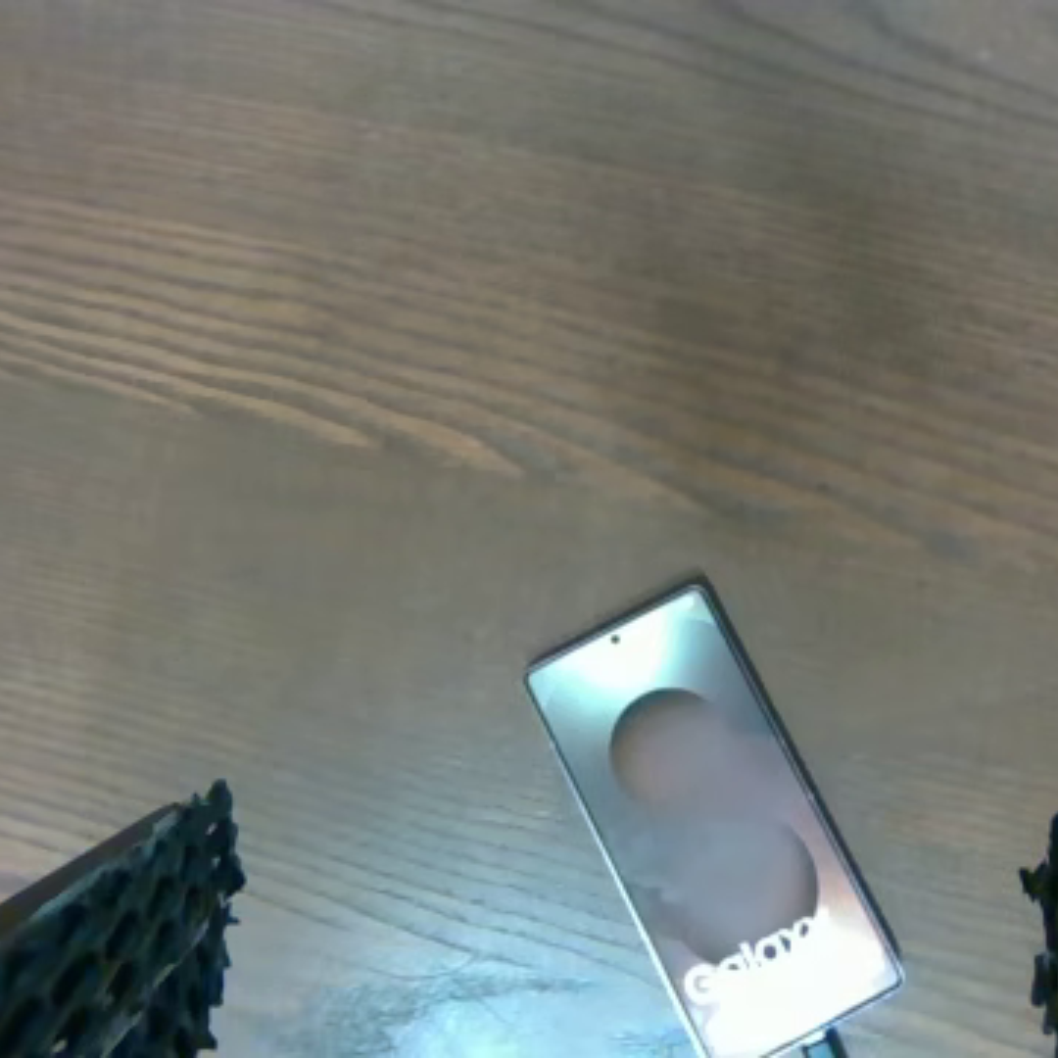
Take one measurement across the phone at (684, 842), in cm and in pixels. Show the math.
Actual size ~ 8.0 cm
Edges: (616, 878), (809, 779)
Size in pixels = sqrt((809 - 616)**2 + (878 - 779)**2) = 217 px
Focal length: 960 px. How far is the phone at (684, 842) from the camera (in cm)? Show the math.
Distance from the camera = focal length * actual size / size in pixels = 960 * 8.0 / 217 = 35.4 cm
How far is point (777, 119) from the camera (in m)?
0.41
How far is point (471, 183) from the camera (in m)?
0.41
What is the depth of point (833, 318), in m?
0.40
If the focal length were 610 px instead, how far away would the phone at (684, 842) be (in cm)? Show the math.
Distance from the camera = focal length * actual size / size in pixels = 610 * 8.0 / 217 = 22.5 cm
